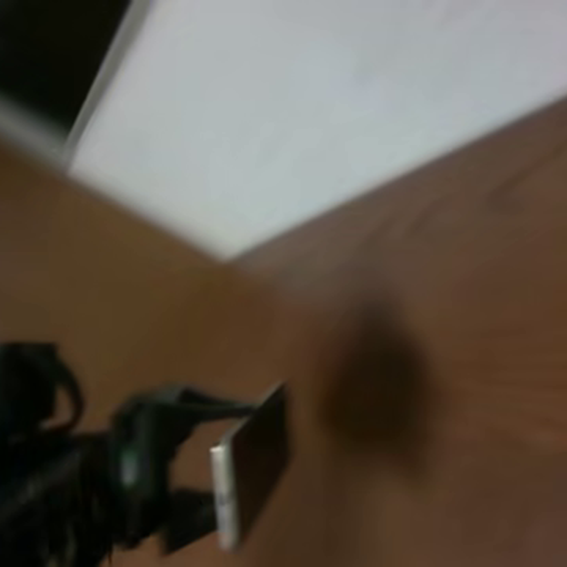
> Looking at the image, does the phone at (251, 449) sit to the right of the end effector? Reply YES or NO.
NO
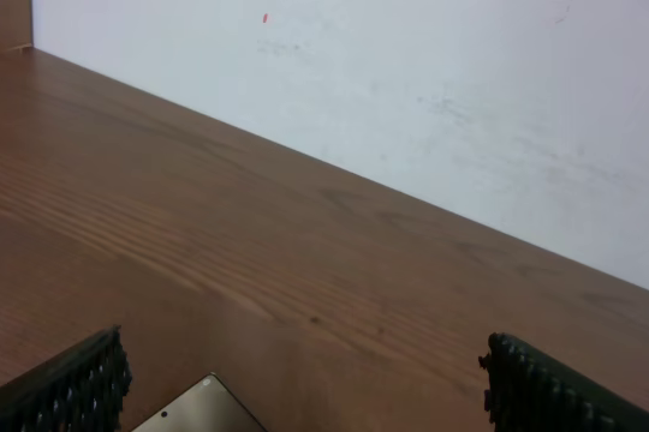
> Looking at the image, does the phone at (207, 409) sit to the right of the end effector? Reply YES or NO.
NO
